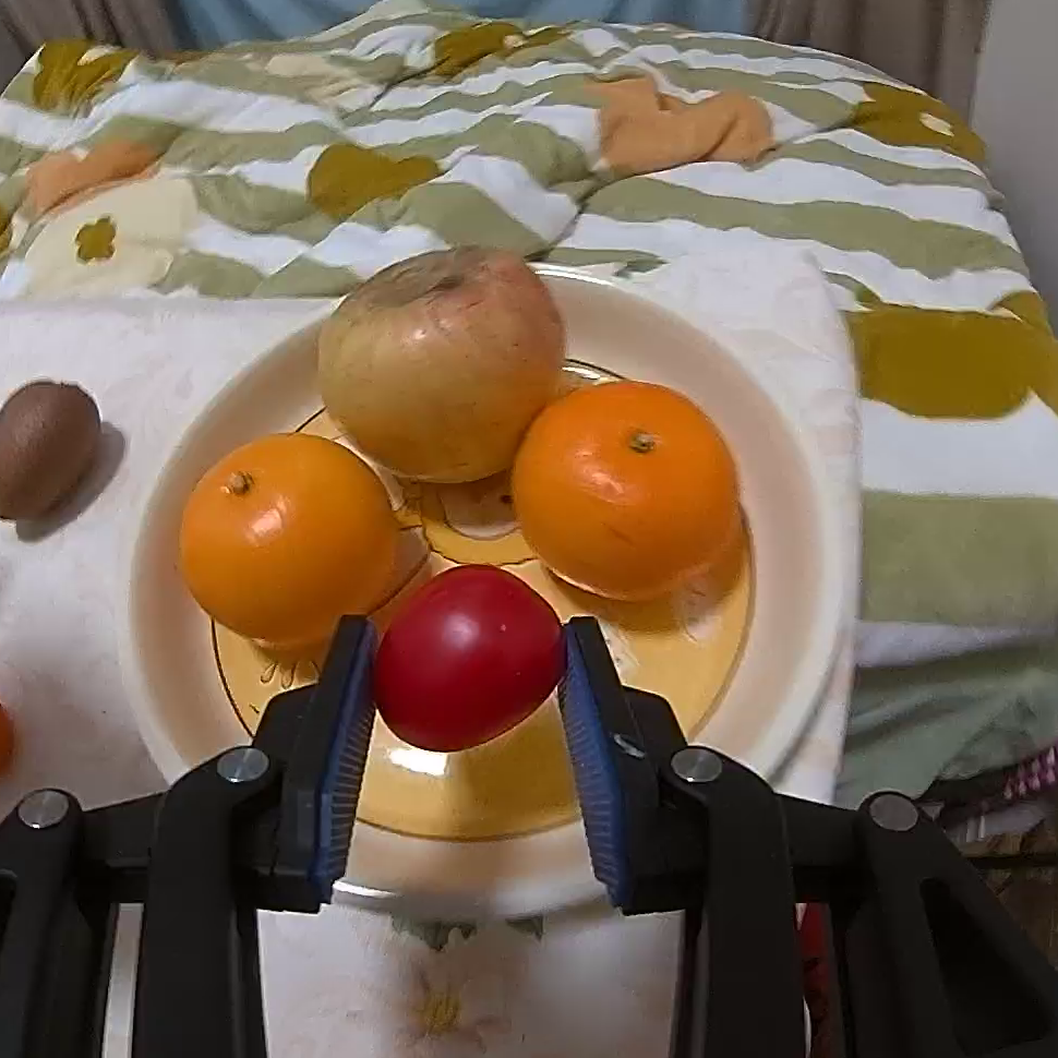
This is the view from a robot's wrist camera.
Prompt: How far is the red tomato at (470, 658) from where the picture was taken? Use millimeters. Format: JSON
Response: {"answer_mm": 106}

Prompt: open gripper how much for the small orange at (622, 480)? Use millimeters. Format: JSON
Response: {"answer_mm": 54}

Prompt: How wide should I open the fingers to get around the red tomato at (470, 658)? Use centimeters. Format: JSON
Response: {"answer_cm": 3.4}

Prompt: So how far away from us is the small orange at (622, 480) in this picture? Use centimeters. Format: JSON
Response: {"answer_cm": 15.0}

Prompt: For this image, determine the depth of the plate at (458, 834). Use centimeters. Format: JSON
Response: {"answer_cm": 14.5}

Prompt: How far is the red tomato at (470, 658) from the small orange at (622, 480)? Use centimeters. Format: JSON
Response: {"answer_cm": 6.3}

